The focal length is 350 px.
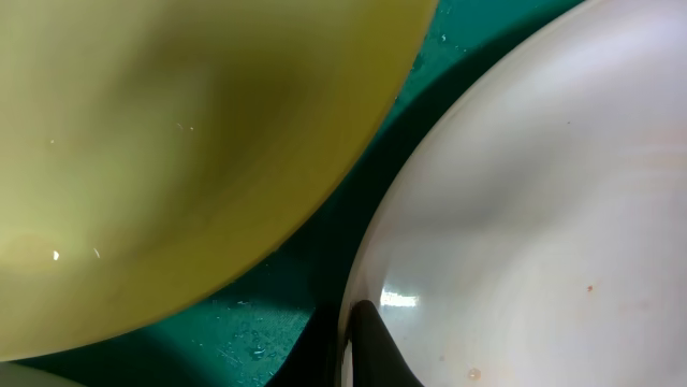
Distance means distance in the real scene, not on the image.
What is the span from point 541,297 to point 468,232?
0.035 meters

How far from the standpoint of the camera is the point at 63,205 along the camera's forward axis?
8.2cm

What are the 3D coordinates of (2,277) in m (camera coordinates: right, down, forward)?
(-0.080, 0.019, 0.080)

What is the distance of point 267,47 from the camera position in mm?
77

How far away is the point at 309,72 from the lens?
0.258ft

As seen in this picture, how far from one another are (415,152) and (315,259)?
0.040m

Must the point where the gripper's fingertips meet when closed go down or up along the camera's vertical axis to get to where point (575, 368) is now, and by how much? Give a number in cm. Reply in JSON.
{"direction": "down", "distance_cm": 2.4}

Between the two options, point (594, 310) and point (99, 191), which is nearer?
point (99, 191)

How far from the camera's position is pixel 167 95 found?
0.078m

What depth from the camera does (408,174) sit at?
88mm

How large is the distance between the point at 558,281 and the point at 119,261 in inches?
4.77

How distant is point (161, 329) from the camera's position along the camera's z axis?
0.097 metres

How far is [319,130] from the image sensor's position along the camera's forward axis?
8.1 cm

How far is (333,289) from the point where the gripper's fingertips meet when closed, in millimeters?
8

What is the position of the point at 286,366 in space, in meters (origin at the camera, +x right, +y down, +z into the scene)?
(-0.010, 0.030, 0.061)

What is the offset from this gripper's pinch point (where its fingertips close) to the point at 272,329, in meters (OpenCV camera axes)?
(-0.020, 0.005, 0.006)

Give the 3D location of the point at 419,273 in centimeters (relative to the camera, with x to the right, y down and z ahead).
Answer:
(2.0, 2.2, 9.6)

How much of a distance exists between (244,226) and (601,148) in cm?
9.5

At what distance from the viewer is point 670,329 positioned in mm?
116

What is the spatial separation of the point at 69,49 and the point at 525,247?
0.122m

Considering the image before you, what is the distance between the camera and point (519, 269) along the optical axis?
0.101 meters

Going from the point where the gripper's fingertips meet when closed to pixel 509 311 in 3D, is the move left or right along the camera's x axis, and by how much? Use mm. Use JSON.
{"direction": "right", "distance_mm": 51}

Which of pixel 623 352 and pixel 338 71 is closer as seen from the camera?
pixel 338 71

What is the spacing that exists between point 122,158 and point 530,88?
9.9 centimetres

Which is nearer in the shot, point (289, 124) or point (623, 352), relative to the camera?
point (289, 124)
